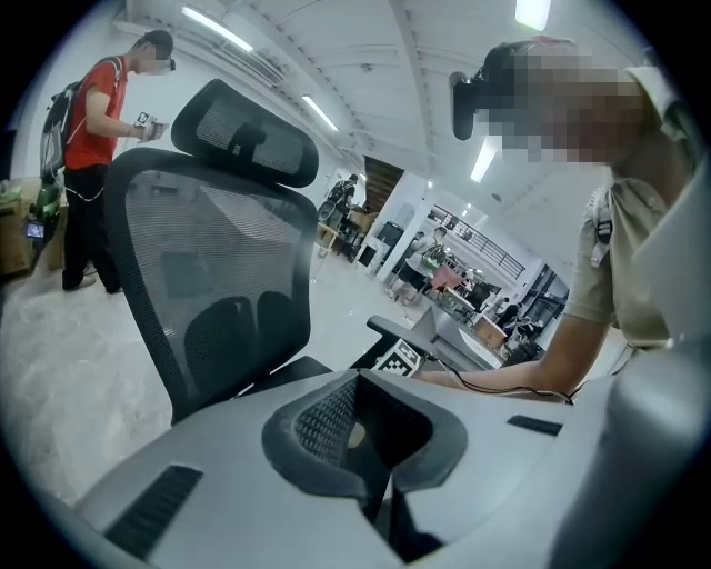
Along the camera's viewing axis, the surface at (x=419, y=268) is 3.31 m out.
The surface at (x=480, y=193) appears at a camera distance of 2.83 m.
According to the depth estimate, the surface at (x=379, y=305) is 2.69 m from the camera.
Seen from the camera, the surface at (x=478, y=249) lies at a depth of 4.47 m.
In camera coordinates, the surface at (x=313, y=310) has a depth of 1.65 m.
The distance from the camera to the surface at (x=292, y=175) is 0.37 m.
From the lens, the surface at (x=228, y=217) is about 0.27 m away.
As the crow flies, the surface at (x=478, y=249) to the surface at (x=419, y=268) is 2.87 m.
